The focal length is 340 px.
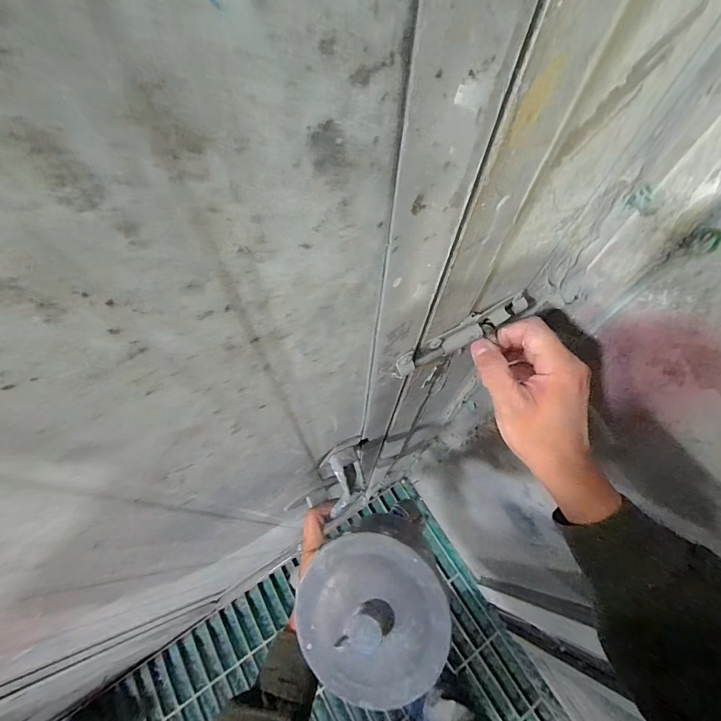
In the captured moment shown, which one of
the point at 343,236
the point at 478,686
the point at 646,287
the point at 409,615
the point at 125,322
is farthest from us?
the point at 478,686

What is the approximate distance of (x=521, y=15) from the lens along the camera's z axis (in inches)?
3.44

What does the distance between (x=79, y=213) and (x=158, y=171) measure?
17 mm

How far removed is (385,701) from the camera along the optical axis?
0.215m

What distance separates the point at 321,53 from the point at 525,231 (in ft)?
0.527

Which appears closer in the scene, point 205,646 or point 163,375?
point 163,375

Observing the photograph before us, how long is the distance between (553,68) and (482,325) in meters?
0.174

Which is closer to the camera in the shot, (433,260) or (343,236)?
(343,236)

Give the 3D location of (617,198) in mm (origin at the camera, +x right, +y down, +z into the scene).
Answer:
(164, -103, 220)

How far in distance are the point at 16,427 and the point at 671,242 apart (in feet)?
1.170

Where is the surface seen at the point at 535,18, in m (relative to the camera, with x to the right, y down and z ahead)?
(0.046, -0.089, 0.090)

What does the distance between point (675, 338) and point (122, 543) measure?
1.419 ft

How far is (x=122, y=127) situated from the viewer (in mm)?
61

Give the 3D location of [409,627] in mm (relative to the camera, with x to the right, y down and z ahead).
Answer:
(31, 169, 218)

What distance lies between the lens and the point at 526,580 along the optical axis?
0.964 meters

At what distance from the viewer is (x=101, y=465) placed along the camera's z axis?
0.483ft

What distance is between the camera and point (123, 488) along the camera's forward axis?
17.6 centimetres

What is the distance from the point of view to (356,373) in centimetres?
22.5

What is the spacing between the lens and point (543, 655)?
0.981 meters

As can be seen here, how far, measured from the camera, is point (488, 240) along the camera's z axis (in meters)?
0.174

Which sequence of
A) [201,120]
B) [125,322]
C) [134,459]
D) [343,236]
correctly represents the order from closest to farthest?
[201,120], [125,322], [343,236], [134,459]

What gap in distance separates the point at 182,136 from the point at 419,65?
57 millimetres

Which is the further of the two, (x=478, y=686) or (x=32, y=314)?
(x=478, y=686)
